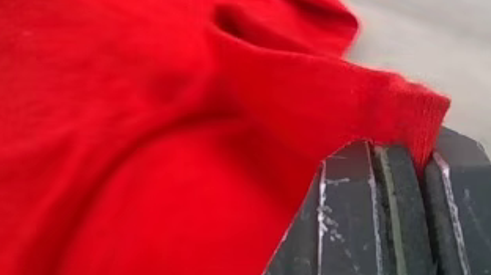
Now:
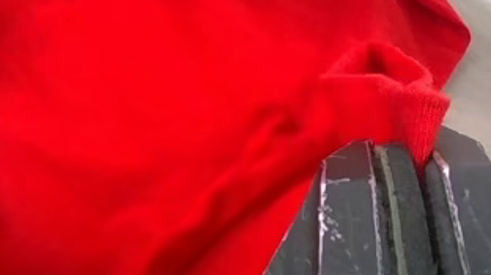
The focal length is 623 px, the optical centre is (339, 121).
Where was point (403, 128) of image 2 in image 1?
on the gripper
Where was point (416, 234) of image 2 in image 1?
on the gripper
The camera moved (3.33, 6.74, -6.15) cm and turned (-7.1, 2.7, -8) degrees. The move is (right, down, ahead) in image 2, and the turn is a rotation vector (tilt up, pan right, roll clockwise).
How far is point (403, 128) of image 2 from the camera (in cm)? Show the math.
In image 1: it moves with the camera, so can't triangulate
Depth ~ 8.4 cm
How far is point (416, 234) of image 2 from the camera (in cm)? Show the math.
In image 1: it moves with the camera, so can't triangulate
Depth ~ 6.8 cm
